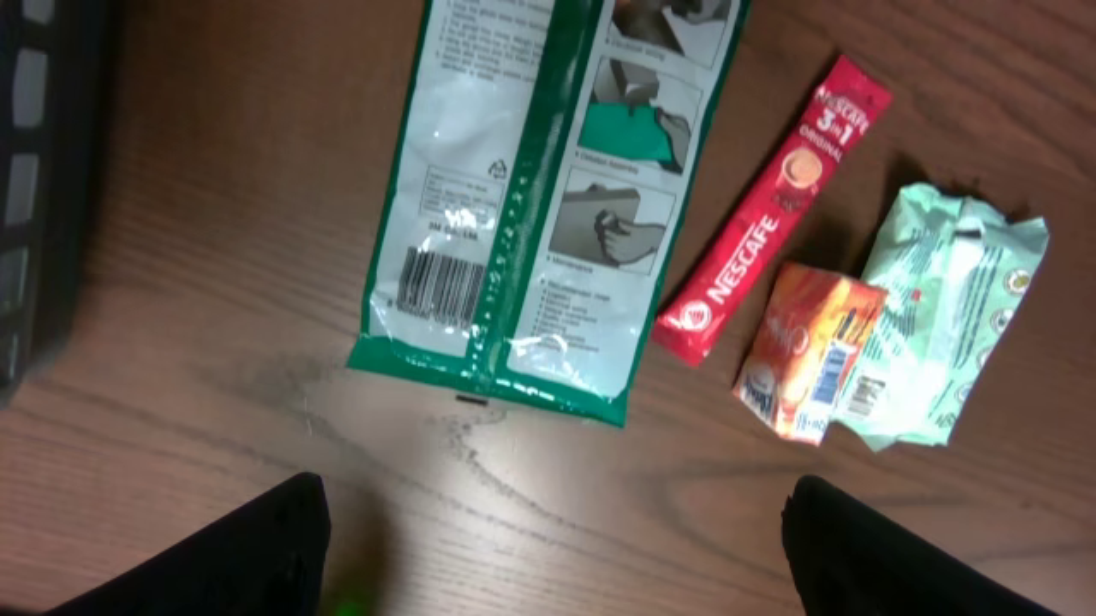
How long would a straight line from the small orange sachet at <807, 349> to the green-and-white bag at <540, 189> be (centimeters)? ~13.4cm
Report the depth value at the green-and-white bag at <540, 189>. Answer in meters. ~0.246m
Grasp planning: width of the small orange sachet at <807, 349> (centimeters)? ~4.6cm
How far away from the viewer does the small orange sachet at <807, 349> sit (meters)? ~0.235m
